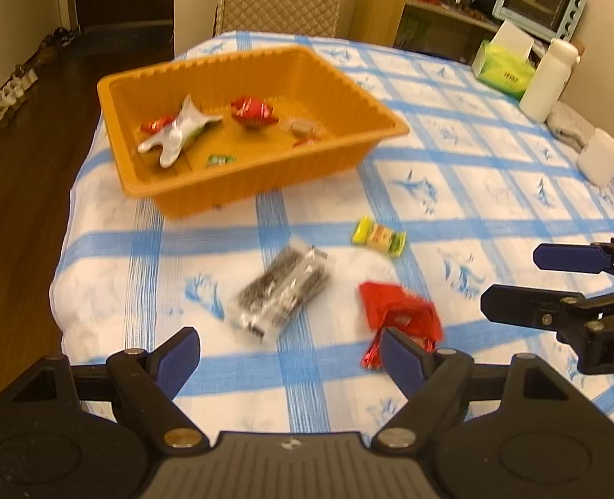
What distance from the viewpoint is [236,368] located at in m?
0.240

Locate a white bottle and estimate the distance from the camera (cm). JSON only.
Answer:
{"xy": [547, 81], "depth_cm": 55.2}

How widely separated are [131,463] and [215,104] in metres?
0.433

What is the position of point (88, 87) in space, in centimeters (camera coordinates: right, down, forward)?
(-128.1, -95.5, 171.9)

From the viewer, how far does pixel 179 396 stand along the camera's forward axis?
8.62 inches

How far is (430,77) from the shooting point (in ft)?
2.013

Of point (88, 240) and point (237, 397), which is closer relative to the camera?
point (237, 397)

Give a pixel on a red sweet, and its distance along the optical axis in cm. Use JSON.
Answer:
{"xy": [253, 111], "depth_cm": 37.5}

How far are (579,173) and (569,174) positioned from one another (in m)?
0.046

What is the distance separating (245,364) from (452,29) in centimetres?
169.9

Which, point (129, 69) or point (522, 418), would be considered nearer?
point (522, 418)

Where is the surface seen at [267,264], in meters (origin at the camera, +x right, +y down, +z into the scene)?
(-0.032, 0.012, 0.297)

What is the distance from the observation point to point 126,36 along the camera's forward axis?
7.303 feet

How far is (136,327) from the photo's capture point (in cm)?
24.2

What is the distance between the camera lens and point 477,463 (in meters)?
0.050

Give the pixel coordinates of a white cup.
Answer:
(600, 161)

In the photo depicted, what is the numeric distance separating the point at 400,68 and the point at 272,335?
57.7 cm

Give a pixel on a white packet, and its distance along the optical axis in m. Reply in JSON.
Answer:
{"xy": [177, 132], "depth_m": 0.347}

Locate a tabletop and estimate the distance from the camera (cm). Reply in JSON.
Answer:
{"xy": [519, 189], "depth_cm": 44.0}

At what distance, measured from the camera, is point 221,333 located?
0.832ft

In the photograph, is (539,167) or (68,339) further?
(539,167)

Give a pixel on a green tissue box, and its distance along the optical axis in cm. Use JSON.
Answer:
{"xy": [502, 68], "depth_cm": 63.0}

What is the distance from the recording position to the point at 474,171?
439 mm
